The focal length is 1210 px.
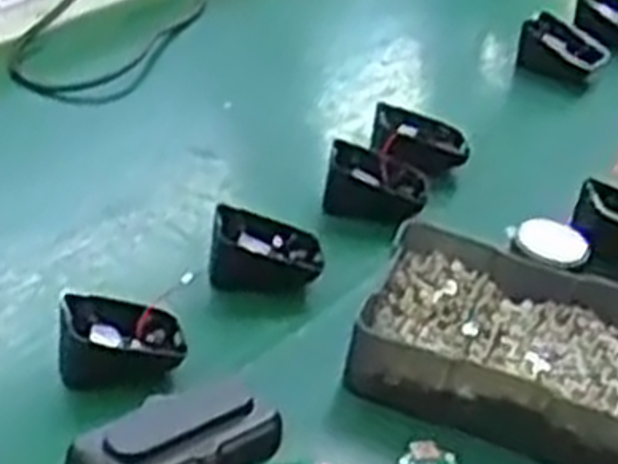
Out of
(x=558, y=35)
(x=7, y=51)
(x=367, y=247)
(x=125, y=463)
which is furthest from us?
(x=558, y=35)

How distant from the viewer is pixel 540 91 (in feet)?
3.514

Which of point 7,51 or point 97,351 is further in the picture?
point 7,51

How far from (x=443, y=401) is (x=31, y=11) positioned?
57.9 centimetres

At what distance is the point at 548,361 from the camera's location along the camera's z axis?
0.679 m

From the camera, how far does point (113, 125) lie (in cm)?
95.7

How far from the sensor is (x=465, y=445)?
64.0 cm

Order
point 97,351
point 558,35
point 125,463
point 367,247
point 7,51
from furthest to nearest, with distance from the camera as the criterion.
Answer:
point 558,35
point 7,51
point 367,247
point 97,351
point 125,463

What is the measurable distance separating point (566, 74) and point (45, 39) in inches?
17.69

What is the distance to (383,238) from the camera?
2.654ft

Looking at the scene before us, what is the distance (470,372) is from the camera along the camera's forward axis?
2.078 ft

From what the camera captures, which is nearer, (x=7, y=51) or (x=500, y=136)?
(x=7, y=51)

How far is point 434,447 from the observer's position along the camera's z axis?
630 millimetres

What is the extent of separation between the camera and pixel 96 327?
65.0 cm

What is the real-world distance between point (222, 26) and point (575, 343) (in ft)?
1.790

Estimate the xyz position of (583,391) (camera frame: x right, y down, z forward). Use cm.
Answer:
(14.1, 8.3, 65.9)

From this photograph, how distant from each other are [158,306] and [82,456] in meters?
0.135

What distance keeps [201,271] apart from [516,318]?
0.184 meters

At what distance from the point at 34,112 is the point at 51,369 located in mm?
337

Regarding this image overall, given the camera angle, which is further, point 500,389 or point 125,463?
point 500,389

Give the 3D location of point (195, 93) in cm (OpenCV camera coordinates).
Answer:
(-9.6, -11.7, 101.7)

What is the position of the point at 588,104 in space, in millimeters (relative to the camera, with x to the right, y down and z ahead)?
(233, -108, 1067)

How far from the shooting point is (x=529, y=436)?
2.104 ft
